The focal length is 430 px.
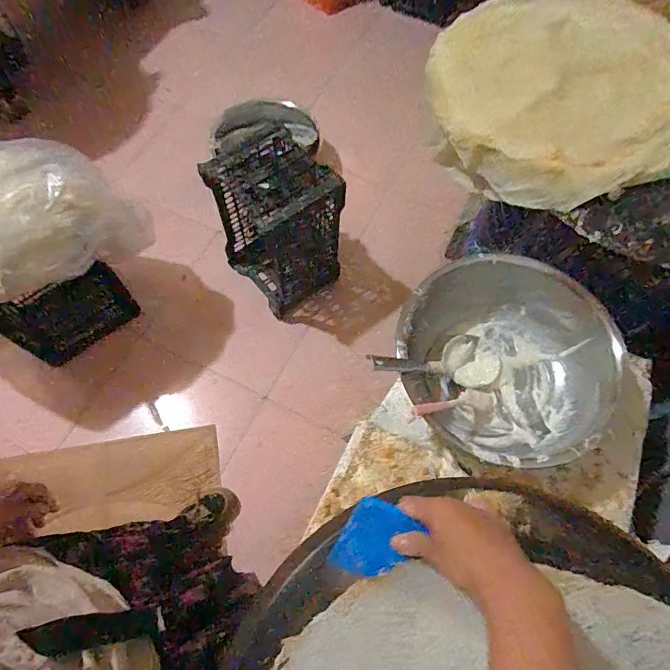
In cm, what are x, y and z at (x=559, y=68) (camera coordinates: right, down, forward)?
(39.5, -46.5, 83.4)

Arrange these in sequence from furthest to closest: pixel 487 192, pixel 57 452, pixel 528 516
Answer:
1. pixel 57 452
2. pixel 487 192
3. pixel 528 516

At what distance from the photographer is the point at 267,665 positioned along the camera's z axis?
1.308ft

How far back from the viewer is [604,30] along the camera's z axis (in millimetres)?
876

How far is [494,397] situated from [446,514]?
1.600 feet

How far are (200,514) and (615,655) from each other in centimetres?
99.2

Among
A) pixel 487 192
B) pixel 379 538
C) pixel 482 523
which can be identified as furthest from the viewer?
pixel 487 192

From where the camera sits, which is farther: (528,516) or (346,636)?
(528,516)

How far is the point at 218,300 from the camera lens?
1.638m

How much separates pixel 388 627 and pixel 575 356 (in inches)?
25.36

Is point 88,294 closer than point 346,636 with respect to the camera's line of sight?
No

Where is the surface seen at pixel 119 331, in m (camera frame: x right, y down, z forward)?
(-0.753, -0.004, 1.500)

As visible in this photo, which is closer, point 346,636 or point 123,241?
point 346,636

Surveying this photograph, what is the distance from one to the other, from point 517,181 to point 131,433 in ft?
4.187

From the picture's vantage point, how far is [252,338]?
5.160ft

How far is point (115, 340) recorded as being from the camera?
4.937 feet

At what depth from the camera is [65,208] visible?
1.069 metres

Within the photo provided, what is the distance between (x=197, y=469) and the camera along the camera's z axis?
4.300ft

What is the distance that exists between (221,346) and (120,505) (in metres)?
0.625

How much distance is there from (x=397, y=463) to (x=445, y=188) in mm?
1187

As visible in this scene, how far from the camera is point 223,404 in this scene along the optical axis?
144.1cm

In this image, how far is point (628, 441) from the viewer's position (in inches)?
31.13

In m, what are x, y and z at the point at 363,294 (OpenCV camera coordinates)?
(0.099, -0.137, 1.614)
